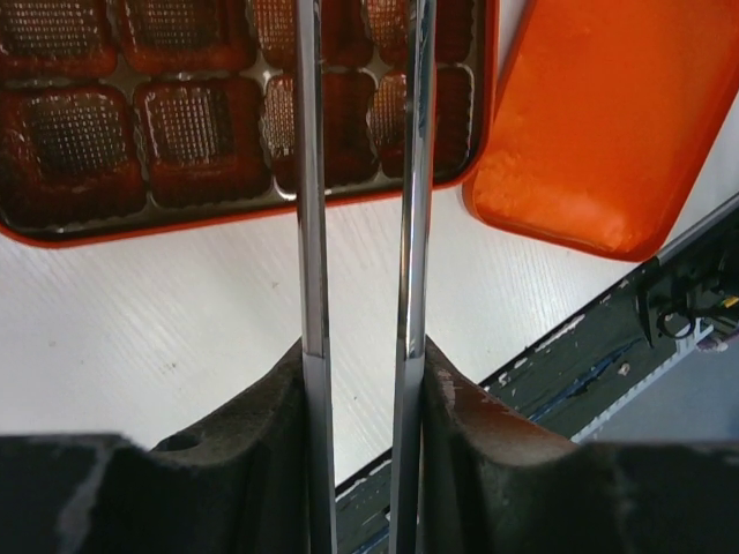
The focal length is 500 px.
Looking at this photo, what's the depth of the point at 514,193?

~0.294 m.

Compute the norm of the vector from the point at 371,375 to the point at 624,321.

~0.220 m.

Distance of the point at 475,409 from the lens?

~0.088 m.

